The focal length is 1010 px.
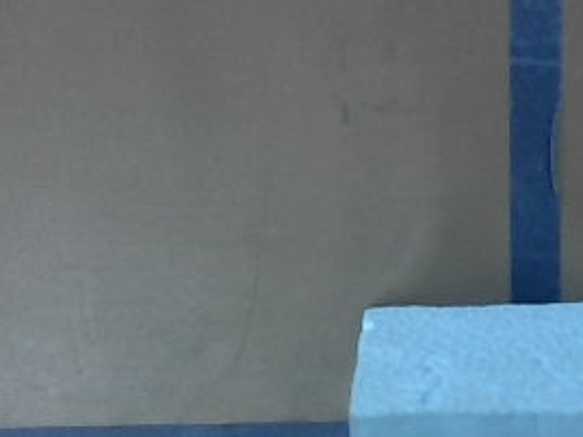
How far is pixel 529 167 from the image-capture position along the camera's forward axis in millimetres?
194

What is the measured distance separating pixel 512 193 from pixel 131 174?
74 mm

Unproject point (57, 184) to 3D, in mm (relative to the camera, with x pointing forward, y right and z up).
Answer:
(207, -45, 6)

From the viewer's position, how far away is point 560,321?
186mm

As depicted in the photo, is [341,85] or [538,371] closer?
[538,371]

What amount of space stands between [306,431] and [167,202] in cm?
5.5

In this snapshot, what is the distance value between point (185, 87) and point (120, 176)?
22 millimetres

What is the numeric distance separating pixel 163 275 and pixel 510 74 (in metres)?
0.079

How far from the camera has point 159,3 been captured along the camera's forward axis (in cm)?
19.9

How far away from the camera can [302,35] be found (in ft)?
0.643

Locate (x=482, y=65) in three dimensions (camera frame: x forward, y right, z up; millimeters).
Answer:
(192, 36, 29)

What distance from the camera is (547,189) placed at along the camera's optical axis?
0.636ft

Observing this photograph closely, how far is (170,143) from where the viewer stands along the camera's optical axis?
20.3cm

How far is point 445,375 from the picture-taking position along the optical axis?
0.161 metres

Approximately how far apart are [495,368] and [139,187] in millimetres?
81

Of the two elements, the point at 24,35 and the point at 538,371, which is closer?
the point at 538,371

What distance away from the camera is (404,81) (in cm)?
19.5

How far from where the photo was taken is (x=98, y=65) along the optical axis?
0.202 meters

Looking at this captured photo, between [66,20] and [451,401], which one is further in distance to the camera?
[66,20]

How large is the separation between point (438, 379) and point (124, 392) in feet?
0.261

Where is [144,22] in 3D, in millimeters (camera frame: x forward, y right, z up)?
(200, -27, 36)
